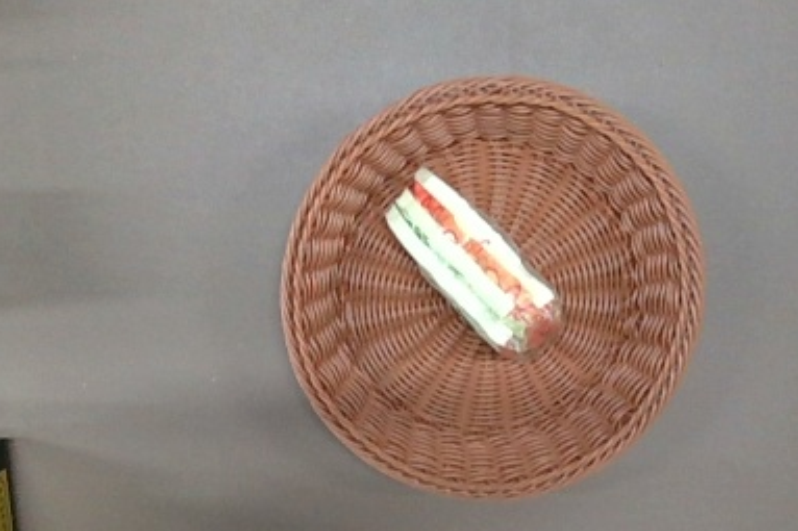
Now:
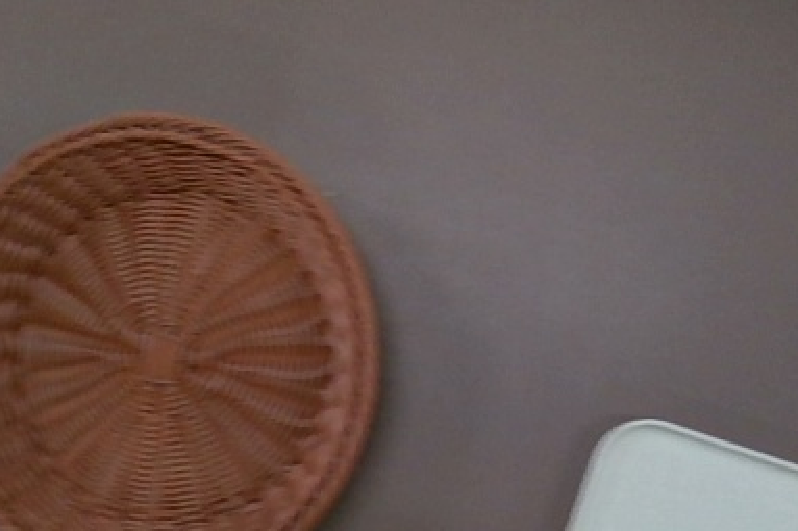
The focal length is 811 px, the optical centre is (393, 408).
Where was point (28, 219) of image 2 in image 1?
[334, 217]
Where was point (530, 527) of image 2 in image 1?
out of view
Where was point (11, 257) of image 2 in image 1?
[326, 253]
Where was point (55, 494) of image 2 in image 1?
[427, 438]
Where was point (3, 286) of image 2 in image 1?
[324, 281]
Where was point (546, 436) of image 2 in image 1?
out of view
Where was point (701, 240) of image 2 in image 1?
out of view
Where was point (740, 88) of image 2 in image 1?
out of view
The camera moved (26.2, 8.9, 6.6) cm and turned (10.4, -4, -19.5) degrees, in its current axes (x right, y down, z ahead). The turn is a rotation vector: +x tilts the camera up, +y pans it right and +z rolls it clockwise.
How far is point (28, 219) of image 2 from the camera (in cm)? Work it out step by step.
In image 1: (334, 217)
Lens distortion: small
With the camera's turn undone = (334, 217) rotated by (-10.4, 4, 19.5) degrees = (431, 366)
Parallax in x = 431 − 28 = 403 px
Pixels from centre = 431 − 393 = 38 px
Depth = (focal length × move right − pixels from centre × move ahead) / parallax = (811 × 26.2 − 38 × 6.6) / 403 = (21248.2 − 250.8) / 403 = 20997.4 / 403 = 52.1 cm
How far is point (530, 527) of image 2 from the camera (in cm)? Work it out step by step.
In image 1: out of view, so can't triangulate
Estimated depth ≈ 50.8 cm
